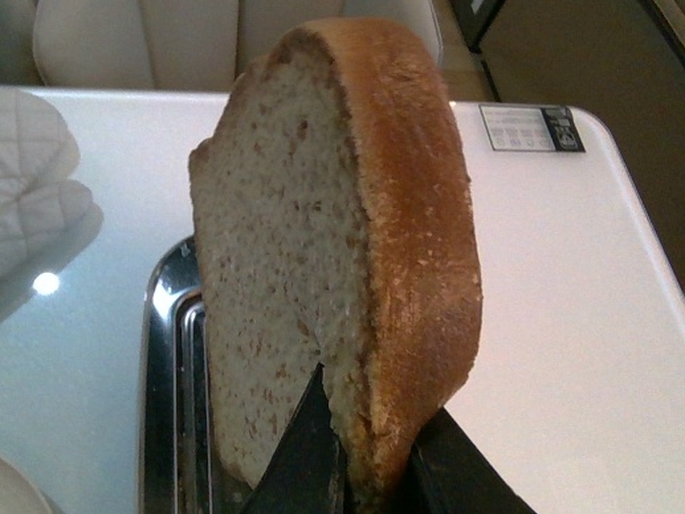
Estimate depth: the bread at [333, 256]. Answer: 8.3 centimeters
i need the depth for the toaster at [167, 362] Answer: 25.5 centimeters
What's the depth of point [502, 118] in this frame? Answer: 67.1 centimeters
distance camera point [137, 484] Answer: 23.3 centimeters
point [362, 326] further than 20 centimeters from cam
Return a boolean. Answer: False
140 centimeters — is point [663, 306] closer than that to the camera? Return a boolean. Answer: True
